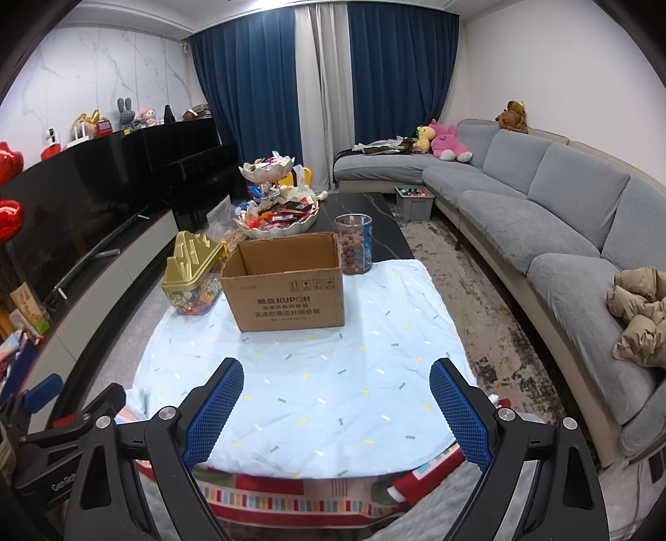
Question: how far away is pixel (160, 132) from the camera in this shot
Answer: 144.7 cm.

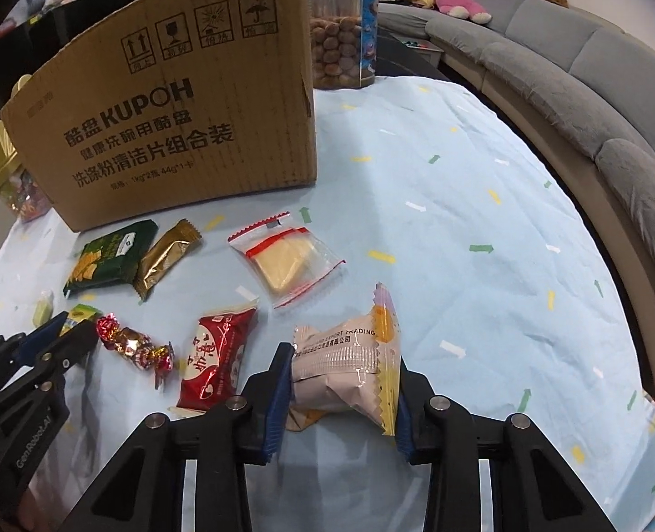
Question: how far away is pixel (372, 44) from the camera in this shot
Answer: 25.4 cm.

